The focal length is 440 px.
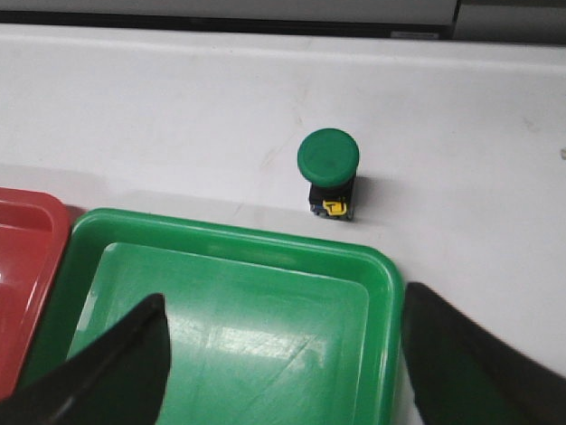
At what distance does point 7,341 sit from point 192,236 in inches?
6.59

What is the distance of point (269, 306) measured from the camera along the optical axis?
32.3 cm

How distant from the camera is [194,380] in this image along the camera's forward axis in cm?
31.5

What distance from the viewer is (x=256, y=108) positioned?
38.2cm

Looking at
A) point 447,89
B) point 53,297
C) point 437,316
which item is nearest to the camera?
point 437,316

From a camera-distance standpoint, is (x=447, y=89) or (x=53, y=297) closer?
(x=53, y=297)

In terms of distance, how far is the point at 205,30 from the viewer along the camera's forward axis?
424mm

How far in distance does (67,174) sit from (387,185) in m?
0.27

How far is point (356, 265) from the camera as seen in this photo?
30.3 centimetres

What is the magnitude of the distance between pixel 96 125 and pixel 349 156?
0.25 m

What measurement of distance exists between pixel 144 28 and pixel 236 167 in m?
0.19

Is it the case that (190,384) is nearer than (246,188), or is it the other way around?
(190,384)

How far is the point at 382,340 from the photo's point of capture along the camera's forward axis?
11.00 inches

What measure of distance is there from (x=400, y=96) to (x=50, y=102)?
323 millimetres

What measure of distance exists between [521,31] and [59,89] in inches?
16.18

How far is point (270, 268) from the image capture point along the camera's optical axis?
33.1cm

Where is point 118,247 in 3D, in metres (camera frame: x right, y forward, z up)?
(-0.131, 0.356, -0.028)

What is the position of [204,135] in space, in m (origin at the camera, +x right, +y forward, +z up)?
(-0.067, 0.381, 0.066)

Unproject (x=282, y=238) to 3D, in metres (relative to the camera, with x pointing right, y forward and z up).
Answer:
(0.000, 0.309, -0.018)

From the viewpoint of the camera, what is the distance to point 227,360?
0.32 m

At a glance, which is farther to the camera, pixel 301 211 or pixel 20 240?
pixel 20 240

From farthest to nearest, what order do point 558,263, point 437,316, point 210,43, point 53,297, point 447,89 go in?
point 210,43 > point 447,89 > point 53,297 > point 558,263 > point 437,316

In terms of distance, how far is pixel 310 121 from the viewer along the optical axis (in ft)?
1.21
